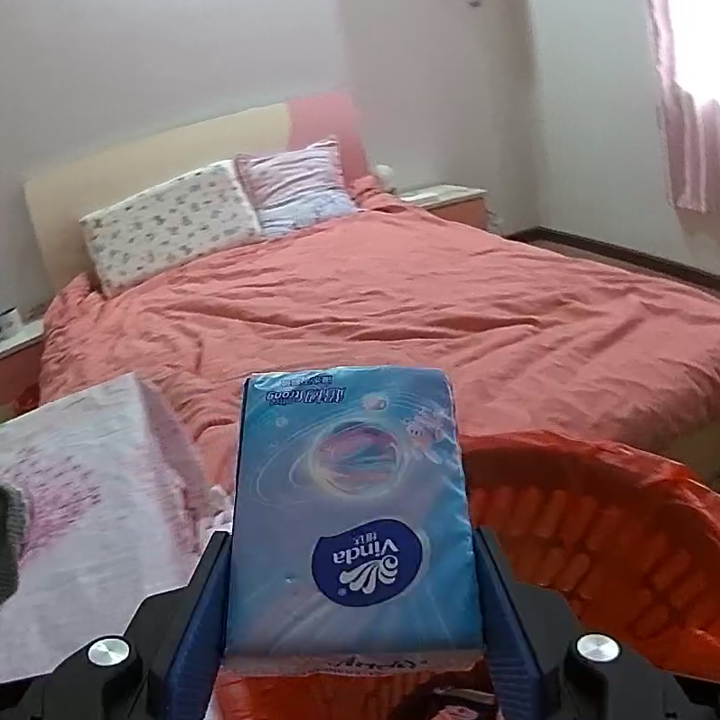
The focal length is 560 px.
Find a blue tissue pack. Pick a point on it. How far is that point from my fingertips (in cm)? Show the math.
Where the fingertips would meet: at (361, 558), depth ~ 12.9 cm
Blue tissue pack: at (354, 573), depth ~ 10.4 cm
Ahead = object depth - fingertip depth = 10.4 - 12.9 = -2.5 cm
Right of the fingertips ~ -0.2 cm
Down from the fingertips ~ -0.4 cm
Straight-line distance = sqrt(ahead**2 + right**2 + down**2) = sqrt((-2.5)**2 + (-0.2)**2 + (-0.4)**2) = 2.5 cm
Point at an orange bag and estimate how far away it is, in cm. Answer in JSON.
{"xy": [650, 556], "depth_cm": 30.0}
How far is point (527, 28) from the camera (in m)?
2.437
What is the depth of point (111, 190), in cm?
199.8
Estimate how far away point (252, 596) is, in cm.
10.1
